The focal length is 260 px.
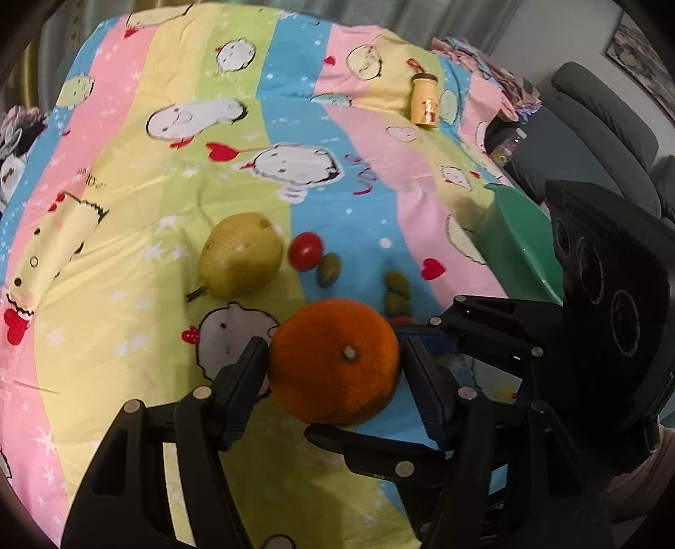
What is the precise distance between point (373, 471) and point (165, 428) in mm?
73

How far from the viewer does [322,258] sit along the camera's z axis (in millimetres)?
217

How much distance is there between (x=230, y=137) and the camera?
0.912 ft

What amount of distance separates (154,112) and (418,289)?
0.469 m

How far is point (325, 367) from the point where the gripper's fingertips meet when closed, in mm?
34

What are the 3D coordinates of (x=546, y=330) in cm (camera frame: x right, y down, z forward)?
(11.1, 2.9, 10.3)

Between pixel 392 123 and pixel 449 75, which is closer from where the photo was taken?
pixel 392 123

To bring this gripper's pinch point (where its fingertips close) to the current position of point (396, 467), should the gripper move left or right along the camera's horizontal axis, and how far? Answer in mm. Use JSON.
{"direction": "right", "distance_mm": 20}

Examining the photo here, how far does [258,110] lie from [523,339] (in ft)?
1.490

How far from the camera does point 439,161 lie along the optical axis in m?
0.431

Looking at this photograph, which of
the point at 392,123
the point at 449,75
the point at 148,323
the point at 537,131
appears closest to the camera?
the point at 148,323

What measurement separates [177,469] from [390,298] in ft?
0.659

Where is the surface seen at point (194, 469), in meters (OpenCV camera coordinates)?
(-0.035, 0.047, 0.043)

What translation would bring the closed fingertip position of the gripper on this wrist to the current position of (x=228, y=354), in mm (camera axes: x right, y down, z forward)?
(-71, 15, 20)

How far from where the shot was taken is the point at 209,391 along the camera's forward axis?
0.073 meters

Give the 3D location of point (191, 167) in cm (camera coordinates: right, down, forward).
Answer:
(-14.4, -10.6, 20.7)

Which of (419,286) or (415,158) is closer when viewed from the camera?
(419,286)

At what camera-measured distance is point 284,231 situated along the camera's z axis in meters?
0.221

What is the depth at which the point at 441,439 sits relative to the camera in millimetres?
67

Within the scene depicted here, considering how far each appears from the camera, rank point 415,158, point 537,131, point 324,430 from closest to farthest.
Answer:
point 324,430 < point 415,158 < point 537,131

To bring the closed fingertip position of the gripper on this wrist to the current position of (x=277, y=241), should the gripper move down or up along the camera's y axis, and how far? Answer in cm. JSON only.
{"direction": "up", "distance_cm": 5.9}

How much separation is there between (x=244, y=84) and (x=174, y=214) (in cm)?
39.1

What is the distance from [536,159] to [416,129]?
49.0 cm

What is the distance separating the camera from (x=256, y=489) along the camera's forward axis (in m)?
0.108

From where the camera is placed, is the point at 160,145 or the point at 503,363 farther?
the point at 160,145

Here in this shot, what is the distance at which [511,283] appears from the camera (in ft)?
0.738

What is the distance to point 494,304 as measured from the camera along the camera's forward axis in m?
0.141
